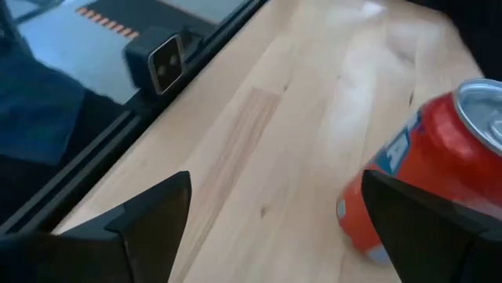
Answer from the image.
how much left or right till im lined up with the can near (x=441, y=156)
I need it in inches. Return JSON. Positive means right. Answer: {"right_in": 3.0}
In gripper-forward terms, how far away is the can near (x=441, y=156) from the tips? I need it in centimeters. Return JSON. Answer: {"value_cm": 0.9}
